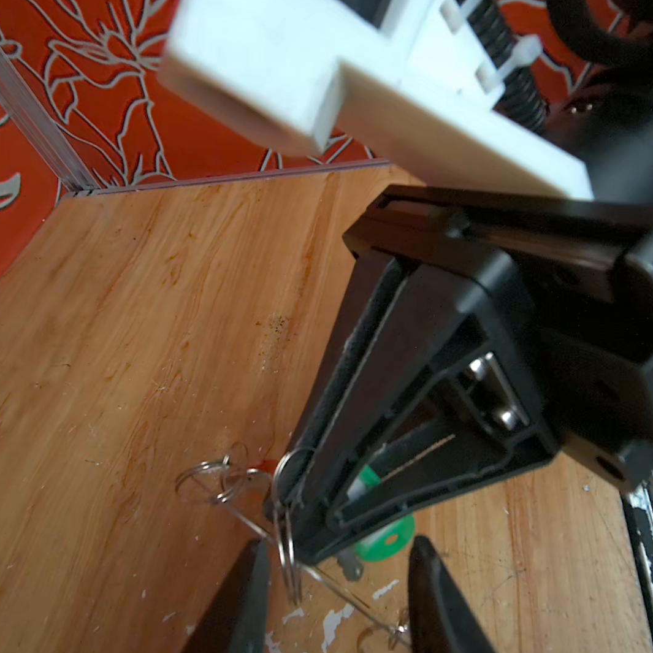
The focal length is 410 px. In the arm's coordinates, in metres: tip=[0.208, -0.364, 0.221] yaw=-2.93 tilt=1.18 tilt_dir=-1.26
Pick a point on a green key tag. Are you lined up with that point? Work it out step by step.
Green key tag: pixel (389, 542)
Spot straight below the gripper: (411, 641)
Error right in the image: about 0.008 m, after correcting for the viewing angle (in raw pixels, the point is left of the landing spot)
Error up in the image: about 0.014 m
Image right, in the arm's axes = (cos(yaw), sin(yaw)) = (cos(-2.93), sin(-2.93)) = (-0.978, -0.210)
Image up, in the arm's axes = (-sin(yaw), cos(yaw)) = (0.210, -0.978)
Move = error right * image right + error up * image up = 0.008 * (-0.978, -0.210) + 0.014 * (0.210, -0.978) = (-0.005, -0.015) m
New position = tip + move = (0.208, -0.364) + (-0.005, -0.015) = (0.203, -0.379) m
Length of the move = sqrt((-0.005)^2 + (-0.015)^2) = 0.016 m
Lined up (within 0.02 m)? 0.016 < 0.02, so yes
